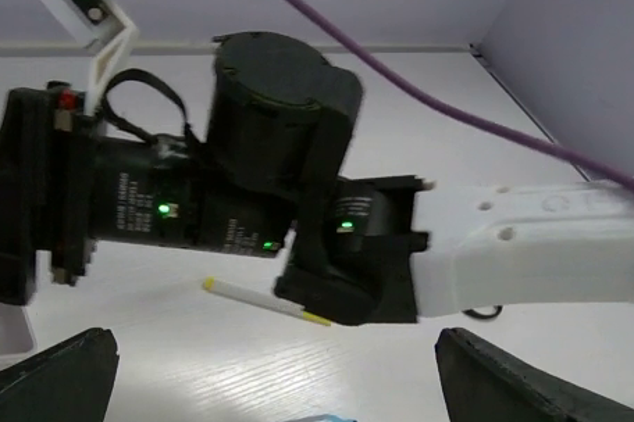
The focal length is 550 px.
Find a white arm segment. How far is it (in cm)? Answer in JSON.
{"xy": [580, 242], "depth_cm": 25.2}
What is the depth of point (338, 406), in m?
0.458
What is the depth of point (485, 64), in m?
0.956
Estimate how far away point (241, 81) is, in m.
0.230
